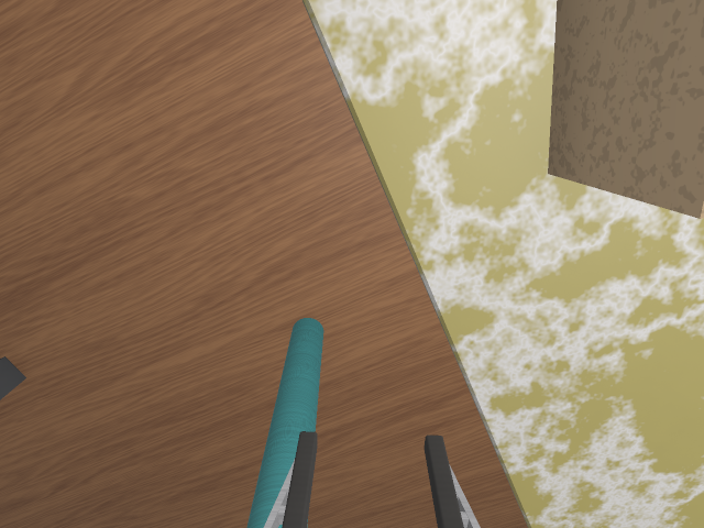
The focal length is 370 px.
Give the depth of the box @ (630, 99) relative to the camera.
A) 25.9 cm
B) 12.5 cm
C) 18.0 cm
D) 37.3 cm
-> B)
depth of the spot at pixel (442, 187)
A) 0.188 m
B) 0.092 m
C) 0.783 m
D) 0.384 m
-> A)
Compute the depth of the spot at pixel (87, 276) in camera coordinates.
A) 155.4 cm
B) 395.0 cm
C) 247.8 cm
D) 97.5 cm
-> D)
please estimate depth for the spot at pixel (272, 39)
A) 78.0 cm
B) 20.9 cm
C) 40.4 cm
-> A)
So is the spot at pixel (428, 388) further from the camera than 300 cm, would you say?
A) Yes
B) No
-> B)
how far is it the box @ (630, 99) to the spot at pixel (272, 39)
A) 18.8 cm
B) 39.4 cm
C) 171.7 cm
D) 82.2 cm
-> D)
